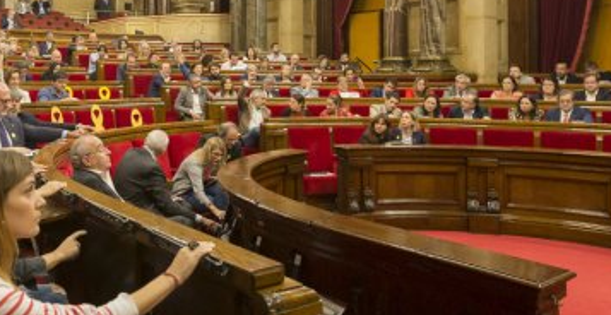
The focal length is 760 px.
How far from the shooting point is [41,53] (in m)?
12.9

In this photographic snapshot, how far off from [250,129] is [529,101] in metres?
2.91

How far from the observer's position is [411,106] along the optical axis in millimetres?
8682

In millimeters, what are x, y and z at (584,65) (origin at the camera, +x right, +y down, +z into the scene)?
(4377, -1427, 12912)

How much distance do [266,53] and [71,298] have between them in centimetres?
1304

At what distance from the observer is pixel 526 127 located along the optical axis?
6.87 meters

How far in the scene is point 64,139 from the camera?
14.4 ft

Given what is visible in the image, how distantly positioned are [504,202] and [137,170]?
3622 mm

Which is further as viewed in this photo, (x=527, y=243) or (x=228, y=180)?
(x=527, y=243)

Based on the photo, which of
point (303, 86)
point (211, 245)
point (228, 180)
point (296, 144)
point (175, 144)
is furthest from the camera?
point (303, 86)

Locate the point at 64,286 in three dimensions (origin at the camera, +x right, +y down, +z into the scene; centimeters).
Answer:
(-92, 49, 282)

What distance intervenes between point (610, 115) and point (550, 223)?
7.26 feet

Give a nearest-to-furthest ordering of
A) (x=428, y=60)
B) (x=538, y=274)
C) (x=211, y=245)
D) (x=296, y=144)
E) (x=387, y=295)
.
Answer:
(x=211, y=245), (x=538, y=274), (x=387, y=295), (x=296, y=144), (x=428, y=60)

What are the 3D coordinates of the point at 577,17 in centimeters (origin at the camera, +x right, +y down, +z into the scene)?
(421, -216, 1278)

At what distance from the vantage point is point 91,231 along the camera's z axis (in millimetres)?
2473

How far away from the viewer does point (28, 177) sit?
145cm

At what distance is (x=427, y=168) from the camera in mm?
6711

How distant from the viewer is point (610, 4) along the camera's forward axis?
12.9 metres

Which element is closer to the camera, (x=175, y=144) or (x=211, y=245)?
(x=211, y=245)

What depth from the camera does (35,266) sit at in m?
2.17

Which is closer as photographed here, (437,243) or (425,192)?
(437,243)

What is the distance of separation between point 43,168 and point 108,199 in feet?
2.97

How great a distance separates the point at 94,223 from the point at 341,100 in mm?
6191
